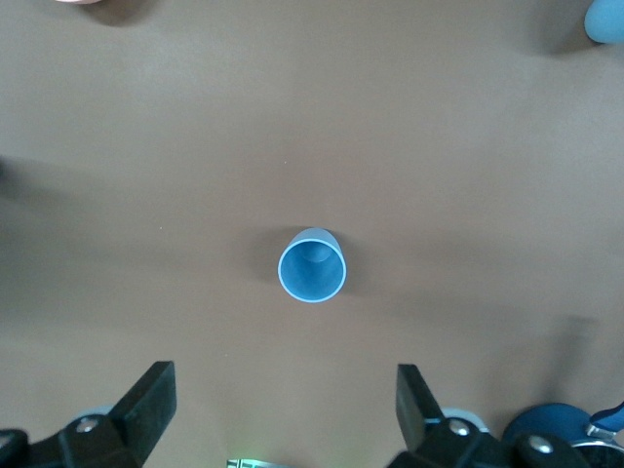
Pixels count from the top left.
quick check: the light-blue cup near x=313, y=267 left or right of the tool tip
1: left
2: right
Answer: 2
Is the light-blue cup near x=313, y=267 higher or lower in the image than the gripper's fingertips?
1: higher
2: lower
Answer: 1
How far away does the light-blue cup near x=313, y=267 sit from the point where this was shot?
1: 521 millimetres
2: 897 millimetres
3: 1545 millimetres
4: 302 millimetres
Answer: 1
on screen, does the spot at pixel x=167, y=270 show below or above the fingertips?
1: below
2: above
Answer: 2
